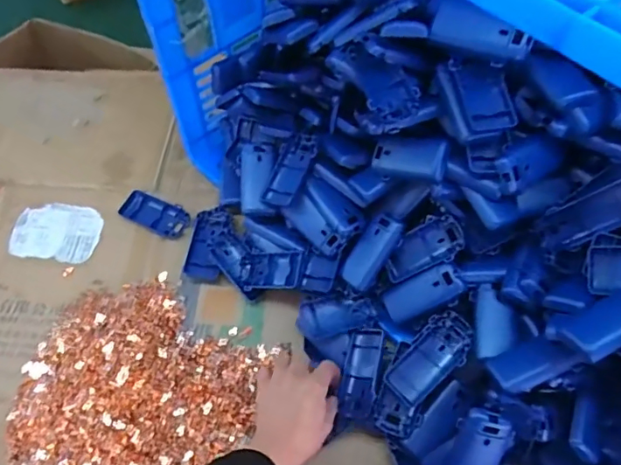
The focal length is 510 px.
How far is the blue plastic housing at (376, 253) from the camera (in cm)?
57.6
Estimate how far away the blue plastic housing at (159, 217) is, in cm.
69.3
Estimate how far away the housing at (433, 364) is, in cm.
54.3
